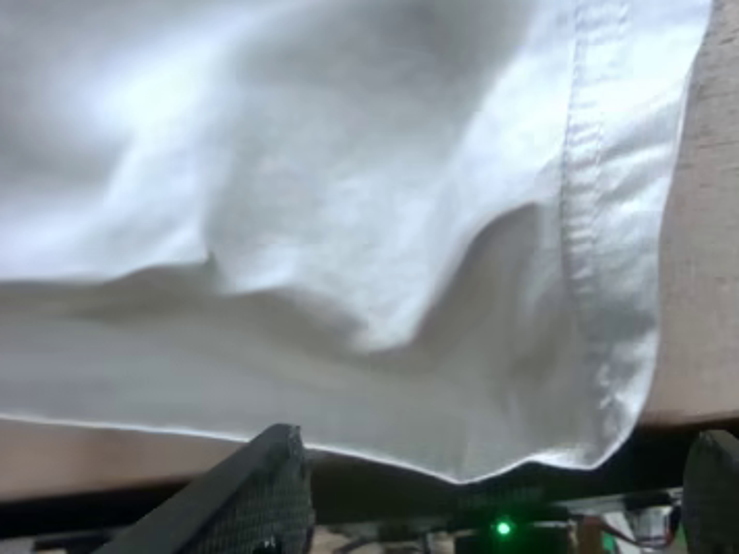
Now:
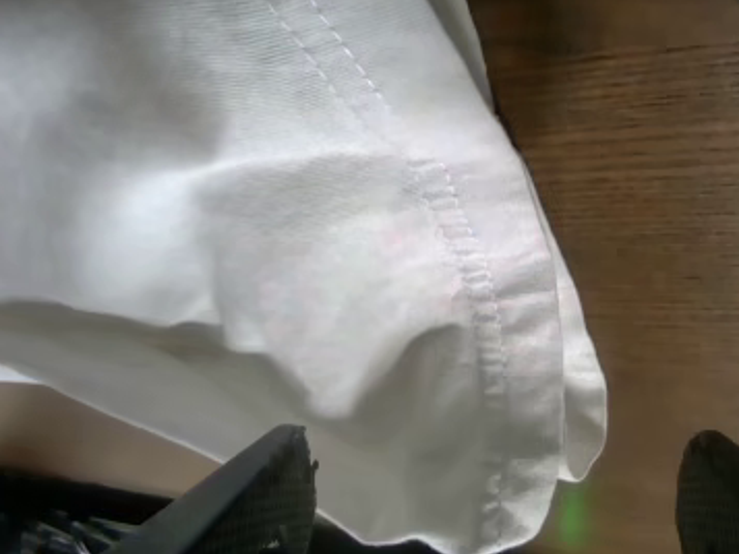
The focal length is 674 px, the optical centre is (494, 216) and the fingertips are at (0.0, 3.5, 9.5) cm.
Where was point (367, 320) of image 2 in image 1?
[453, 214]
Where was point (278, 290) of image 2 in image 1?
[355, 190]
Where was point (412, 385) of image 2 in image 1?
[484, 289]
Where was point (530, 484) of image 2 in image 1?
[636, 367]
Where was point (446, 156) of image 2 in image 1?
out of view
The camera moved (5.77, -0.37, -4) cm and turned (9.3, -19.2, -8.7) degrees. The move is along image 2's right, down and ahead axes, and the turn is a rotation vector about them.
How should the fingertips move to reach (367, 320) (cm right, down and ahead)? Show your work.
Same point in image 1: (453, 214)
Lens distortion: small
Without the rotation = (453, 214) rotated by (-9.3, 19.2, 8.7) degrees = (676, 338)
Disparity in x = 676 - 367 = 309 px
Pixels from centre = 676 - 494 = 182 px
Depth = (focal length * move right - pixels from centre * move ahead) / disparity = (674 * 5.77 - 182 * (-4)) / 309 = (3888.98 - (-728)) / 309 = 4616.98 / 309 = 14.9 cm
Right of the camera = (x - centre x) * depth / focal length = (367 - 494) * 14.9 / 674 = -2.8 cm
Down from the camera = (y - centre y) * depth / focal length = (320 - 216) * 14.9 / 674 = 2.3 cm
Offset = (right, down, depth) - fingertips = (-2.8, 2.3, 14.9) - (0.0, 3.5, 9.5) = (-2.8, -1.2, 5.4) cm
Between the fingers? no
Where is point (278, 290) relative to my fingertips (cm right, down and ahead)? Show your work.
Same point in image 1: (355, 190)
Lens distortion: small
Without the rotation = (355, 190) rotated by (-9.3, 19.2, 8.7) degrees = (580, 297)
Disparity in x = 580 - 278 = 302 px
Pixels from centre = 580 - 494 = 86 px
Depth = (focal length * move right - pixels from centre * move ahead) / disparity = (674 * 5.77 - 86 * (-4)) / 302 = (3888.98 - (-344)) / 302 = 4232.98 / 302 = 14.0 cm
Right of the camera = (x - centre x) * depth / focal length = (278 - 494) * 14.0 / 674 = -4.5 cm
Down from the camera = (y - centre y) * depth / focal length = (290 - 216) * 14.0 / 674 = 1.5 cm
Offset = (right, down, depth) - fingertips = (-4.5, 1.5, 14.0) - (0.0, 3.5, 9.5) = (-4.5, -2.0, 4.5) cm
Between the fingers? no
